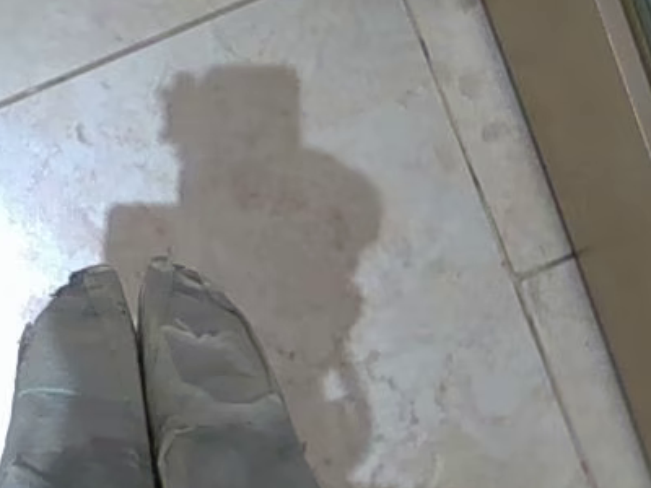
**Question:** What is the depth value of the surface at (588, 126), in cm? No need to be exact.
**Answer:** Around 59 centimeters.

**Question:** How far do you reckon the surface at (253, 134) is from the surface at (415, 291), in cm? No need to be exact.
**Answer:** About 13 centimeters apart.

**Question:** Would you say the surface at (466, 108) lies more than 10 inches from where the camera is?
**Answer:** Yes

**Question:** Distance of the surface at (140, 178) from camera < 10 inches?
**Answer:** No

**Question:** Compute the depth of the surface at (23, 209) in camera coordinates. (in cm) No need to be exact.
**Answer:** I'd say 56 centimeters.

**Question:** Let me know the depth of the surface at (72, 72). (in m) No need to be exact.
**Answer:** Around 0.57 meters.

